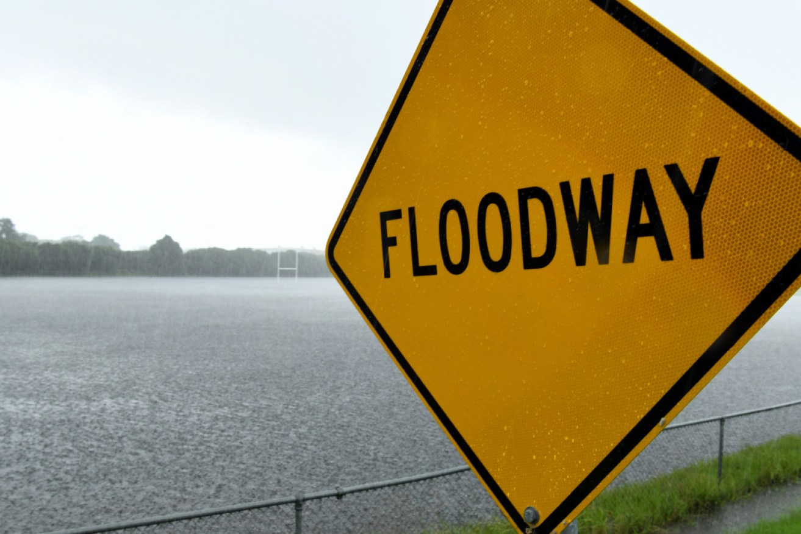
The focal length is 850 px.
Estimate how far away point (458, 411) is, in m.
1.198
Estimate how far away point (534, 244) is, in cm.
113.5
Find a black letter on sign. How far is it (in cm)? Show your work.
Position in the image: (693, 200)
Opposite edges: (695, 258), (704, 160)
Span in pixels = sqrt((704 - 695)^2 + (258 - 160)^2) = 98 px
True span: about 12.0 cm
Distance from the camera = focal length * true span / span in pixels = 850 * 12.0 / 98 = 104.1 cm
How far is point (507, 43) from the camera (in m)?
1.186
